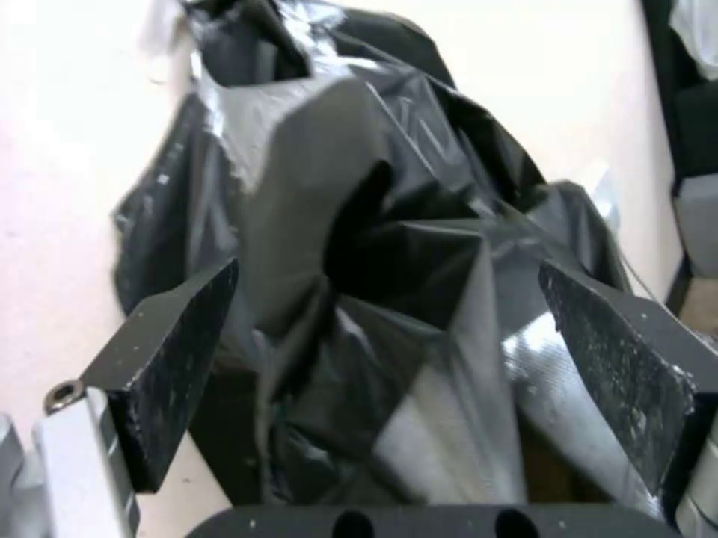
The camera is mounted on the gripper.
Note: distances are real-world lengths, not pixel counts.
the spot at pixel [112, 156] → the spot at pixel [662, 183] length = 91.8cm
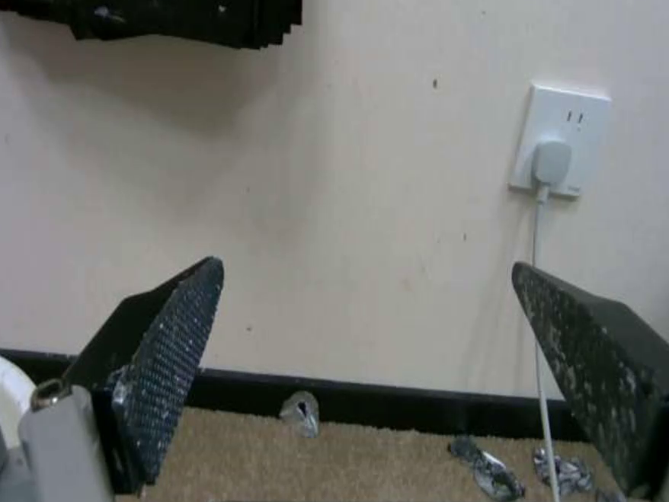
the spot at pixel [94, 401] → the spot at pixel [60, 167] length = 44.7cm
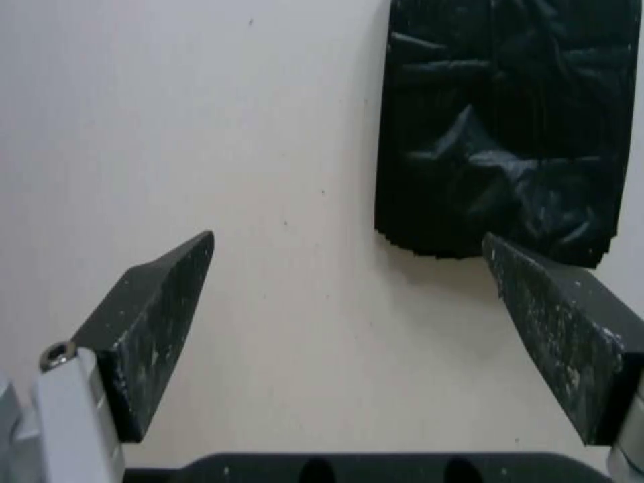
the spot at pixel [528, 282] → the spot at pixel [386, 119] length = 38.4cm
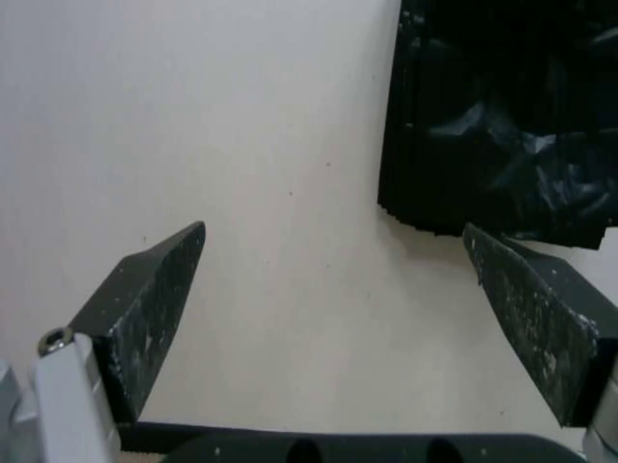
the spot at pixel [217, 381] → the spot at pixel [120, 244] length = 24.8cm
